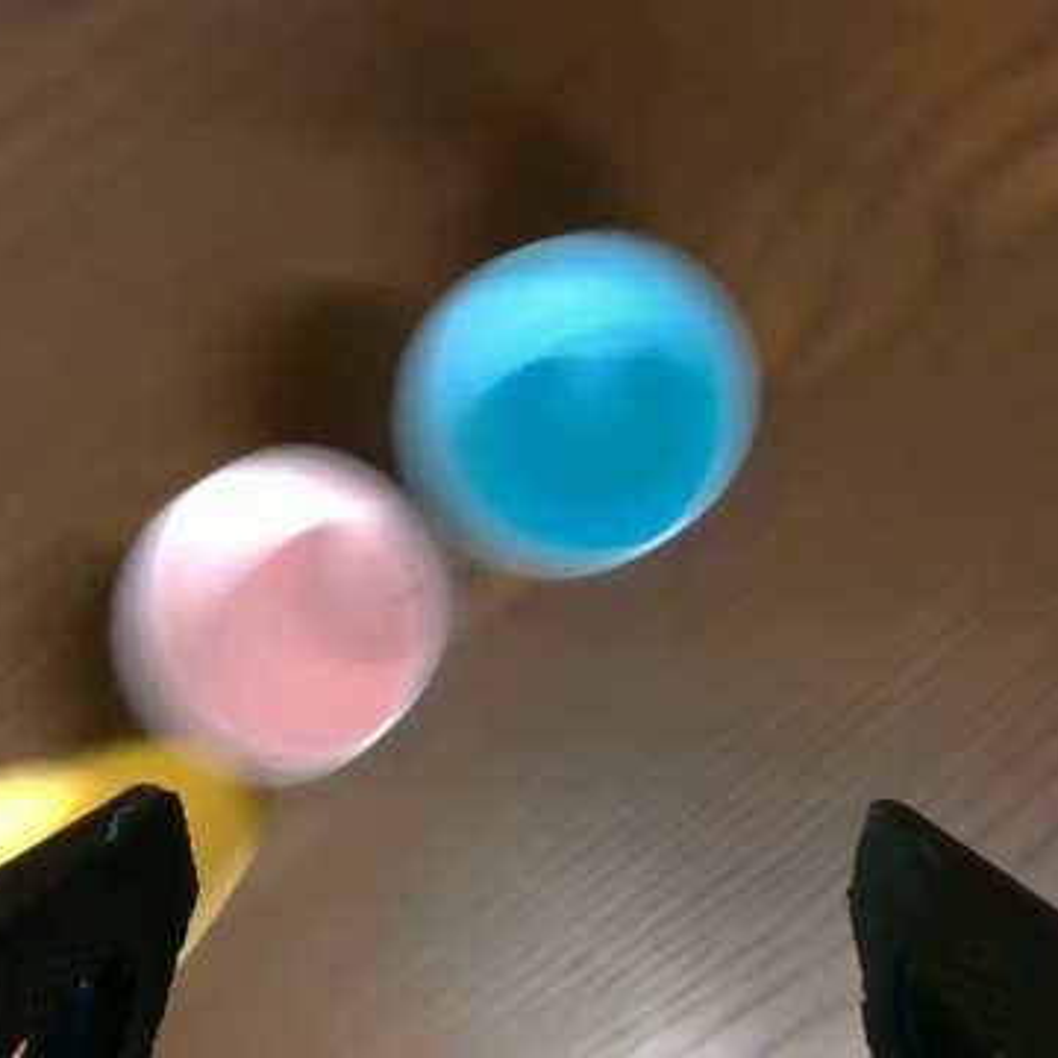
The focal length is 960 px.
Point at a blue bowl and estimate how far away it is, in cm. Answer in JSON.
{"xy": [580, 377], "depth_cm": 23.3}
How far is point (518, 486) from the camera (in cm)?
22.7
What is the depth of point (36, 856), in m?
0.08
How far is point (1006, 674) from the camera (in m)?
0.28
